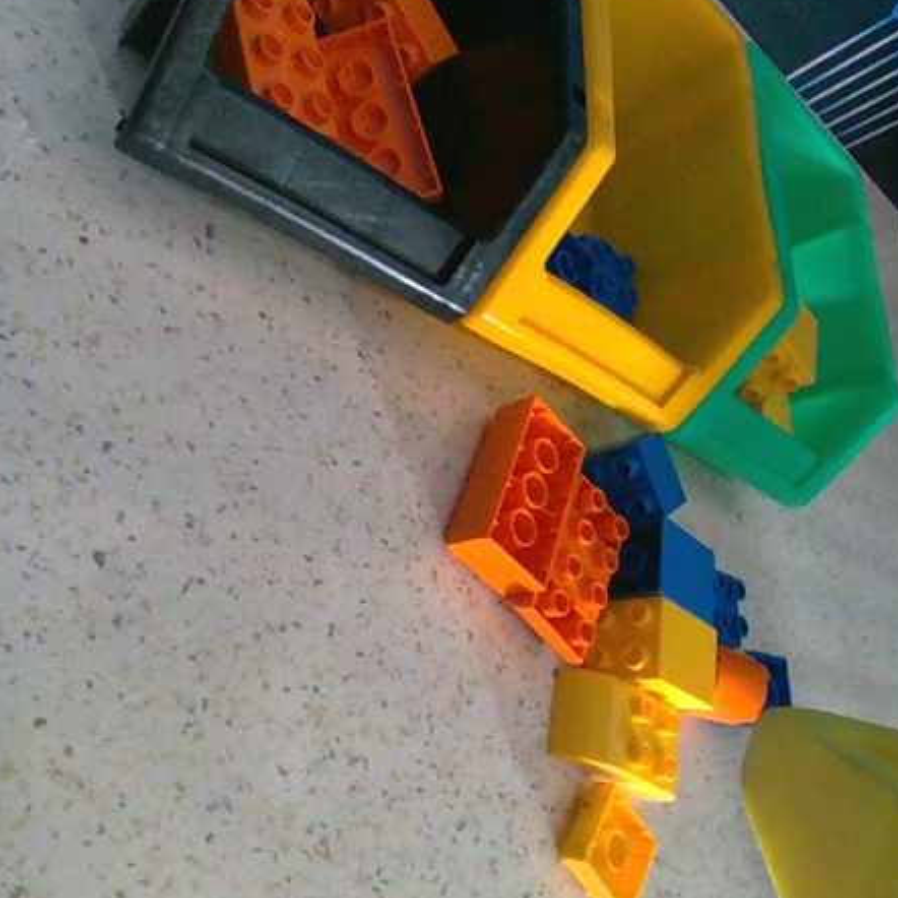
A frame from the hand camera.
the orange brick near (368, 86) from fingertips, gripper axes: 0 cm right / 6 cm up / 23 cm forward
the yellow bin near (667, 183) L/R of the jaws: right
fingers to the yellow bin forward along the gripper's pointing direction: 30 cm
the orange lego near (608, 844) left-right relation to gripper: right
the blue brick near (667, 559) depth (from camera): 30 cm
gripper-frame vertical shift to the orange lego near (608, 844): 17 cm down
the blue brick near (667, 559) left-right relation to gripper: right
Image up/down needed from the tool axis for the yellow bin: up
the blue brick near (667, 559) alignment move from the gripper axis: 12 cm right / 10 cm down
